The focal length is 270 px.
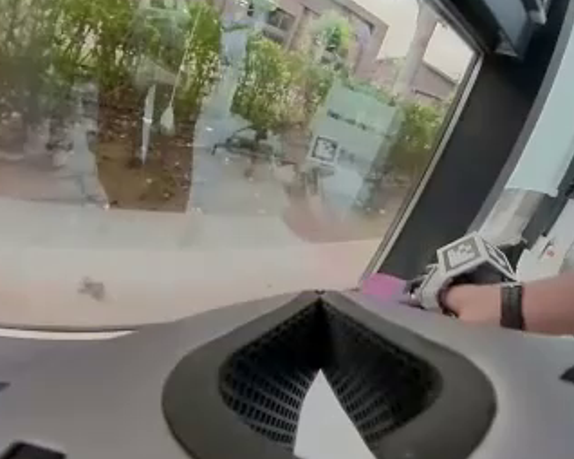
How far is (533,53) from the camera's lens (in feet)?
0.885

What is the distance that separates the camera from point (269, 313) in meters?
0.098

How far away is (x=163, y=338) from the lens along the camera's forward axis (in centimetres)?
8.1

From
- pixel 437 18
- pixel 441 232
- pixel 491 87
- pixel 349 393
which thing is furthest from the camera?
pixel 441 232

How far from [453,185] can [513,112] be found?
0.168 meters

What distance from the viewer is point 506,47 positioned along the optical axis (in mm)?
281

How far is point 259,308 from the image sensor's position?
0.103m

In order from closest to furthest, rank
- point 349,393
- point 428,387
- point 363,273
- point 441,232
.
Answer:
point 428,387 → point 349,393 → point 441,232 → point 363,273

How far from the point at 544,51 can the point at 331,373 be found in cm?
51.9

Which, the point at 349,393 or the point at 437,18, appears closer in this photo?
the point at 349,393

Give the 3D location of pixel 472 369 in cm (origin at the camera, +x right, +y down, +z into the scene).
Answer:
(4.4, 3.7, 5.9)

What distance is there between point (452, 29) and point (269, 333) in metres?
0.476

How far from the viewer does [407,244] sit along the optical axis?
0.557 metres

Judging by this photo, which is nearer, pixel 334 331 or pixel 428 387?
pixel 428 387

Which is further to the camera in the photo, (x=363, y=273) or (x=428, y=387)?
(x=363, y=273)

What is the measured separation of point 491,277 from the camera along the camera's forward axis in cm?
29.8

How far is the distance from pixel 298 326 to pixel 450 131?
1.633ft

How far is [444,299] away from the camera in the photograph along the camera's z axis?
1.082 feet

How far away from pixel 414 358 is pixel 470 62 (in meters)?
0.527

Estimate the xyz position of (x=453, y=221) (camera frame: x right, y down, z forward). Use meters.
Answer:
(0.308, -0.004, 0.458)

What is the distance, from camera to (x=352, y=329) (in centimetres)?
9.2

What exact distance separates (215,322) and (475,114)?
51.5 centimetres

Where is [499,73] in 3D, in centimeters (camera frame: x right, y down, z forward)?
(36.2, -25.0, 33.0)
